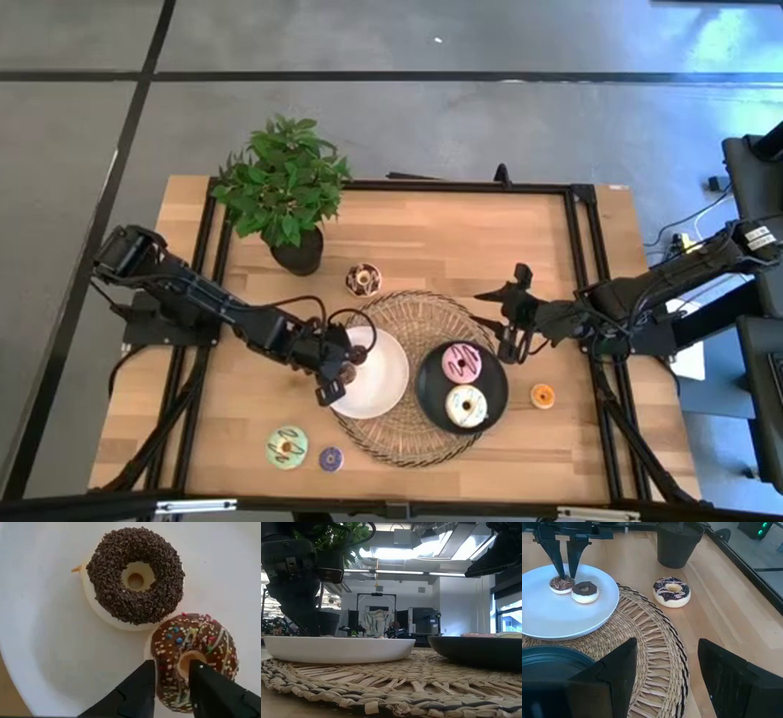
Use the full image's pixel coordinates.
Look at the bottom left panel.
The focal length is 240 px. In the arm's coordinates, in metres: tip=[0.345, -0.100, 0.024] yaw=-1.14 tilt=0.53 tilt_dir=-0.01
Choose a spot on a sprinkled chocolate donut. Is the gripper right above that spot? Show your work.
Sprinkled chocolate donut: pixel (210, 639)
Going straight down, the gripper lands at: (165, 670)
Error right in the picture ≈ 0.019 m
Error up in the picture ≈ 0.014 m
Picture right, in the arm's axes = (cos(yaw), sin(yaw)) = (cos(-1.14), sin(-1.14)) = (0.418, -0.909)
Picture up, in the arm's axes = (-sin(yaw), cos(yaw)) = (0.909, 0.418)
Move = error right × picture right + error up × picture up = 0.019 × (0.418, -0.909) + 0.014 × (0.909, 0.418) = (0.021, -0.011) m
New position = tip + move = (0.345, -0.100) + (0.021, -0.011) = (0.366, -0.111) m
Length of the move = √(0.021² + (-0.011)²) = 0.024 m
Lined up (within 0.02 m)? 0.024 ≥ 0.02, so no
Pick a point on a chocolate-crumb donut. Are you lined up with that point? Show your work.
Chocolate-crumb donut: pixel (135, 575)
Going straight down, the gripper lands at: (165, 670)
Error right in the picture ≈ -0.015 m
Error up in the picture ≈ 0.044 m
Picture right, in the arm's axes = (cos(yaw), sin(yaw)) = (cos(-1.14), sin(-1.14)) = (0.418, -0.909)
Picture up, in the arm's axes = (-sin(yaw), cos(yaw)) = (0.909, 0.418)
Move = error right × picture right + error up × picture up = -0.015 × (0.418, -0.909) + 0.044 × (0.909, 0.418) = (0.034, 0.032) m
New position = tip + move = (0.345, -0.100) + (0.034, 0.032) = (0.379, -0.068) m
Length of the move = √(0.034² + 0.032²) = 0.047 m
Lined up (within 0.02 m)? 0.047 ≥ 0.02, so no
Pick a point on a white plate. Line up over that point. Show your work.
White plate: pixel (39, 605)
Going straight down, the gripper lands at: (165, 670)
Error right in the picture ≈ -0.058 m
Error up in the picture ≈ 0.030 m
Picture right, in the arm's axes = (cos(yaw), sin(yaw)) = (cos(-1.14), sin(-1.14)) = (0.418, -0.909)
Picture up, in the arm's axes = (-sin(yaw), cos(yaw)) = (0.909, 0.418)
Move = error right × picture right + error up × picture up = -0.058 × (0.418, -0.909) + 0.030 × (0.909, 0.418) = (0.003, 0.065) m
New position = tip + move = (0.345, -0.100) + (0.003, 0.065) = (0.348, -0.035) m
Length of the move = √(0.003² + 0.065²) = 0.065 m
Lined up before moving (within 0.02 m)? 0.065 ≥ 0.02, so no
